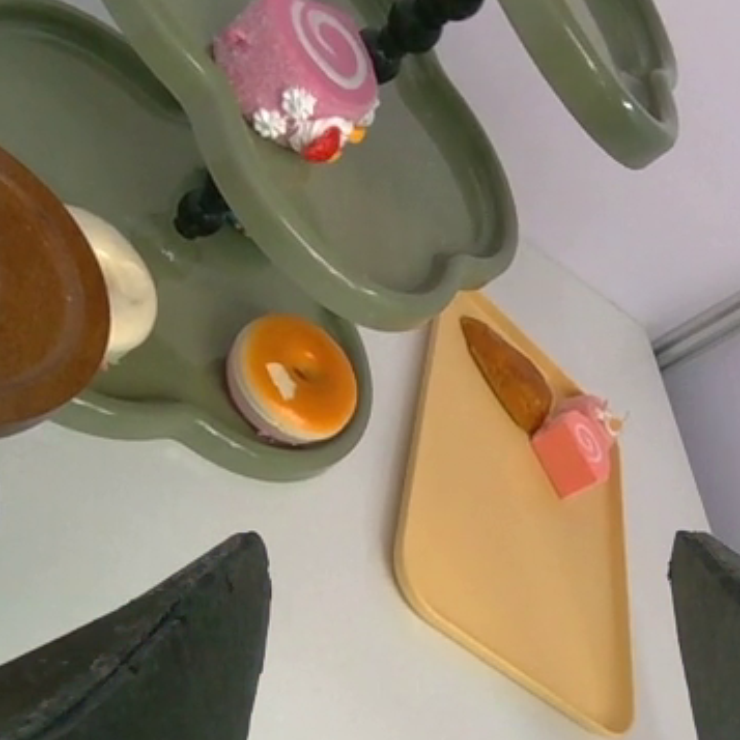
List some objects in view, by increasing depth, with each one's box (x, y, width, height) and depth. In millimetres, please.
1. cream round toy pastry: [68, 205, 90, 164]; 389 mm
2. cream round toy pastry: [226, 315, 133, 131]; 441 mm
3. wooden cutting board: [396, 292, 238, 444]; 589 mm
4. pink toy cake: [531, 396, 89, 104]; 663 mm

